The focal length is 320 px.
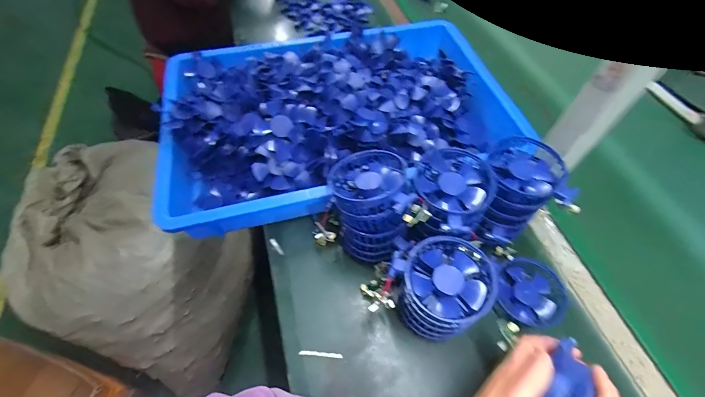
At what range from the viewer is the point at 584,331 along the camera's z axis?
0.385 metres

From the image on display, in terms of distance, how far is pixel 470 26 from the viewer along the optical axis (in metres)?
0.820

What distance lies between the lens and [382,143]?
1.586 feet

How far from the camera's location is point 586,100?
36.0cm

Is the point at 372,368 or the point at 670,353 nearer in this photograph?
the point at 372,368

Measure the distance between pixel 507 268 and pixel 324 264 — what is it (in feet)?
0.851

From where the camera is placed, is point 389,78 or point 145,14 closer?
point 389,78

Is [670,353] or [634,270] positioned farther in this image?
[634,270]

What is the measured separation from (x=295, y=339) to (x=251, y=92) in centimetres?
37.7

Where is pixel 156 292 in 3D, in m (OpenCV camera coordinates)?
(-0.480, 0.230, 0.775)

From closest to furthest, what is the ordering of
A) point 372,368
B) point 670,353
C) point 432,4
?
point 372,368 < point 670,353 < point 432,4

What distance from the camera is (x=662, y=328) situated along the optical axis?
0.507 meters

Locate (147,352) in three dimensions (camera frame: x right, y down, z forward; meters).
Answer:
(-0.513, 0.386, 0.794)

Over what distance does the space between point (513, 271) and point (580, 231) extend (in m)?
0.280

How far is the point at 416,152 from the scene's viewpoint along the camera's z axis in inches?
20.30

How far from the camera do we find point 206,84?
563 millimetres

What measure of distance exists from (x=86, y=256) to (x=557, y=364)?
3.228 ft

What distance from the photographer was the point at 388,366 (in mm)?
395

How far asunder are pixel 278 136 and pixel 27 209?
918 millimetres

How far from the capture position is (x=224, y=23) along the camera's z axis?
835mm

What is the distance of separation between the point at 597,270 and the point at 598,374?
1.259 ft

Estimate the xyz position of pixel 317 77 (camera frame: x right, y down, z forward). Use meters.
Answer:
(-0.054, -0.184, 0.484)

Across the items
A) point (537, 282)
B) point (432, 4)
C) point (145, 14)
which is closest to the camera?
point (537, 282)
